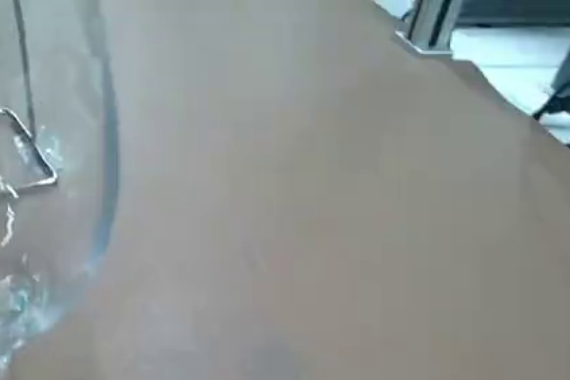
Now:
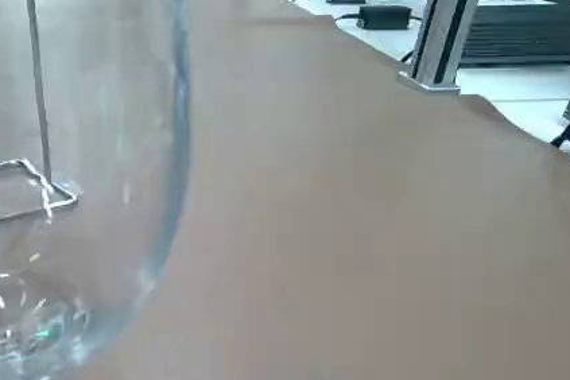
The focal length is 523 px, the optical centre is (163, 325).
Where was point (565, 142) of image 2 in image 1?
[545, 114]
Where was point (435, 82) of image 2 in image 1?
[429, 45]
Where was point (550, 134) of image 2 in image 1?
[533, 104]
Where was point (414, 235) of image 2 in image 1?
[381, 206]
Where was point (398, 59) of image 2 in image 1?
[397, 17]
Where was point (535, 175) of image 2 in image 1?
[508, 149]
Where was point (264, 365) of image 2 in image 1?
[225, 328]
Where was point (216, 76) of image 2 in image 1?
[209, 30]
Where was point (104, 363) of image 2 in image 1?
[79, 321]
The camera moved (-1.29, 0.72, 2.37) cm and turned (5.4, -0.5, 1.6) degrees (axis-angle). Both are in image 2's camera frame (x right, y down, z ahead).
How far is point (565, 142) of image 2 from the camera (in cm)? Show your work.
In image 1: (545, 114)
Lens distortion: small
Corrected for the turn = (545, 114) rotated by (-5.4, 0.5, -1.6) degrees = (534, 158)
Disparity in x = 534 - 565 = -31 px
Pixels from centre = 534 - 163 = 371 px
Depth = (focal length × move right - pixels from centre × move ahead) / disparity = (523 × (-1.29) - 371 × 2.37) / (-31) = (-674.67 - 879.27) / (-31) = -1553.94 / (-31) = 50.1 cm
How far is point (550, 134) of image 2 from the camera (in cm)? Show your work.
In image 1: (533, 104)
Lens distortion: small
Corrected for the turn = (533, 104) rotated by (-5.4, 0.5, -1.6) degrees = (521, 149)
Disparity in x = 521 - 550 = -29 px
Pixels from centre = 521 - 163 = 358 px
Depth = (focal length × move right - pixels from centre × move ahead) / disparity = (523 × (-1.29) - 358 × 2.37) / (-29) = (-674.67 - 848.46) / (-29) = -1523.13 / (-29) = 52.5 cm
